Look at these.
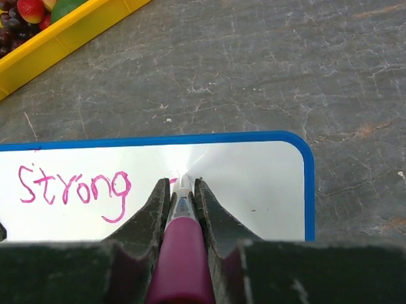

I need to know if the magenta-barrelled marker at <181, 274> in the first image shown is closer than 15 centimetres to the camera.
Yes.

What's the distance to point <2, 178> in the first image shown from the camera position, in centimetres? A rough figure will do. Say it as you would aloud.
Twenty-six centimetres.

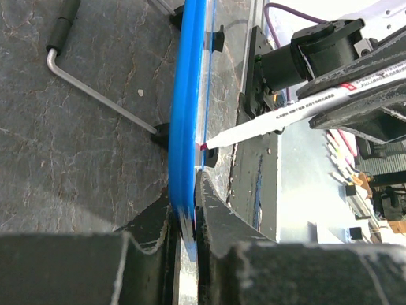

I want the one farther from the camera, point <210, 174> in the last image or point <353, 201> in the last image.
Point <353, 201> in the last image.

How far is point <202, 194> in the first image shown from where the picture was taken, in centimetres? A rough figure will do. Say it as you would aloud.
Twelve centimetres.

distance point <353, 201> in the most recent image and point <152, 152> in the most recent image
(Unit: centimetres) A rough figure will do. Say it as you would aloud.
Seventy-two centimetres.

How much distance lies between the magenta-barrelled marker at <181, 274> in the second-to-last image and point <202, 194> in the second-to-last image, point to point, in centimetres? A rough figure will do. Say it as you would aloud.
Five centimetres.

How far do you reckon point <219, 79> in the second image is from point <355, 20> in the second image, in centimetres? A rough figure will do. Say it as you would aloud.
Nineteen centimetres.

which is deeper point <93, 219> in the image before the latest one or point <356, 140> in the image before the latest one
Point <356, 140> in the image before the latest one.

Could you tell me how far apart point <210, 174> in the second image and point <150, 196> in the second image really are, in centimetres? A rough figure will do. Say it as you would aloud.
Nine centimetres.

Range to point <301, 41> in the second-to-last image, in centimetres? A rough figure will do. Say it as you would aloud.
Forty centimetres.

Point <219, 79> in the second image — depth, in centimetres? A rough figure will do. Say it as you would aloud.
Forty centimetres.

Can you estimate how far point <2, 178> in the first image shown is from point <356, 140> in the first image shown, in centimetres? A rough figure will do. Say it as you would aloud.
Thirty-five centimetres.

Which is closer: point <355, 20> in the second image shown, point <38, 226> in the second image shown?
Point <38, 226> in the second image shown.

